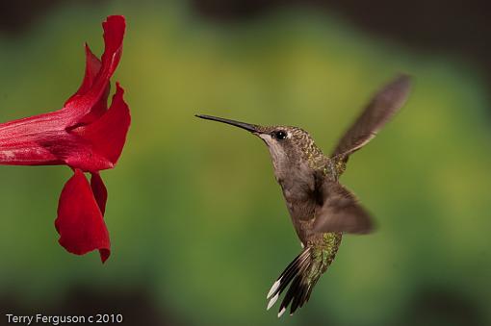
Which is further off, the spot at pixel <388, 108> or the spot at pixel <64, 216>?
spot at pixel <388, 108>
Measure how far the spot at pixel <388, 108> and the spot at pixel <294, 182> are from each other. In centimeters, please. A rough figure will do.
5
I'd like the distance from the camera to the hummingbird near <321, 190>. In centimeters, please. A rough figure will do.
29
